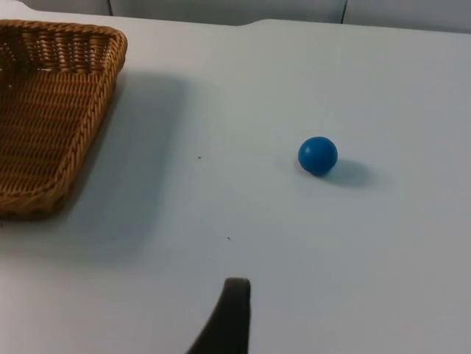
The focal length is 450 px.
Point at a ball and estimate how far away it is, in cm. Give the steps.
Location: (319, 155)
Endpoints: (304, 169), (332, 141)
Apparent size = sqrt((332 - 304)**2 + (169 - 141)**2) = 40 px
Real size ~ 4.4 cm
Depth = focal length * real size / apparent size = 450 * 4.4 / 40 = 49.5 cm
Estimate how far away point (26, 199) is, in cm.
42.8
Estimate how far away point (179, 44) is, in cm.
69.0
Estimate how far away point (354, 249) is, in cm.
45.0
